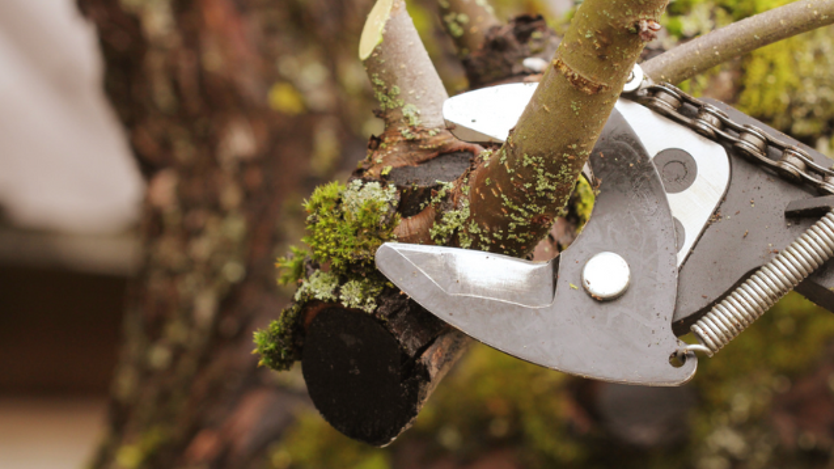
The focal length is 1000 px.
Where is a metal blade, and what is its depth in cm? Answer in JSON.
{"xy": [469, 274], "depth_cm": 24.6}
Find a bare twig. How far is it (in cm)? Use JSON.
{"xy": [403, 89], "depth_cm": 28.1}
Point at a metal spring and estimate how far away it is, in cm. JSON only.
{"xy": [774, 281], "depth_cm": 24.7}
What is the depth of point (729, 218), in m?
0.261
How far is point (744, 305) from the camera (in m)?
0.247
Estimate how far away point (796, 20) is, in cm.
26.2
